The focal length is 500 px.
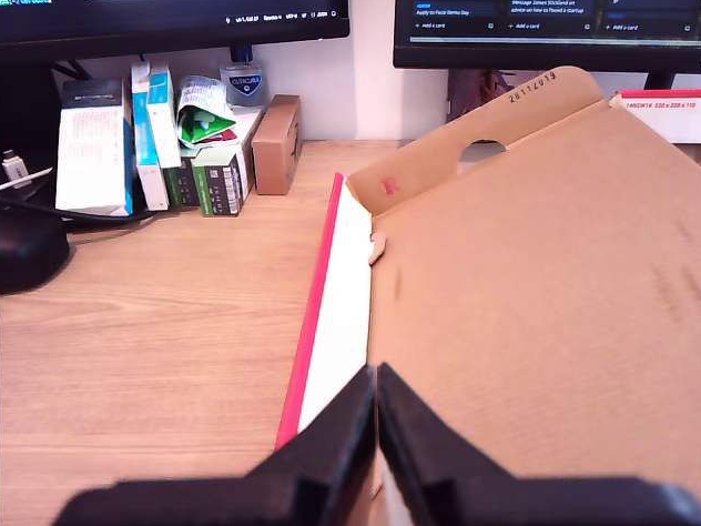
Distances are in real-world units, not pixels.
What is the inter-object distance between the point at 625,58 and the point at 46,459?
528 mm

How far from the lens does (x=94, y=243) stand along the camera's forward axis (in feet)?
1.437

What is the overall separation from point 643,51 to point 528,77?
0.328ft

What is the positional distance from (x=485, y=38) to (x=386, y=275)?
261mm

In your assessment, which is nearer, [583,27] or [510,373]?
[510,373]

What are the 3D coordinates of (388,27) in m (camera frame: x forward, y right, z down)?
(0.550, 0.042, -0.256)

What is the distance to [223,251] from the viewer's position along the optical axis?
42.3 cm

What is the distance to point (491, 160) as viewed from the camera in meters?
0.392

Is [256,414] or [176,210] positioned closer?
[256,414]

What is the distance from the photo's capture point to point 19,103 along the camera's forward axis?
52.2 cm

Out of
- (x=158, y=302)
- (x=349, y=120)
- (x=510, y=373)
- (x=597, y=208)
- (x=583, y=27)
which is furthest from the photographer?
(x=349, y=120)

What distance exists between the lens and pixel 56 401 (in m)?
0.295

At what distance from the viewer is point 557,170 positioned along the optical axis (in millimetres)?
339

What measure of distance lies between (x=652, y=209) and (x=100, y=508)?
0.967ft

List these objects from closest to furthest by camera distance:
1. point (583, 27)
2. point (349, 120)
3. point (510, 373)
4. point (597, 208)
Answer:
1. point (510, 373)
2. point (597, 208)
3. point (583, 27)
4. point (349, 120)

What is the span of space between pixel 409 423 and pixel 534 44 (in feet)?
1.500

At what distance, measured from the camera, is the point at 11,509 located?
0.788 feet

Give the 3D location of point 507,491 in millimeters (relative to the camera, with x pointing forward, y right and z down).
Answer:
(54, 17, 25)

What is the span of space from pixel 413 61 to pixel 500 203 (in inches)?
8.32

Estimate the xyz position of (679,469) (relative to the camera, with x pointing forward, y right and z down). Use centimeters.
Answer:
(17.5, 11.7, 7.4)

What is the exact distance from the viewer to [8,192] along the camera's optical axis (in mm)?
468

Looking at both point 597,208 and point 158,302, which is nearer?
point 597,208

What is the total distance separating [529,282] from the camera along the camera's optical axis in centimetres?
27.9
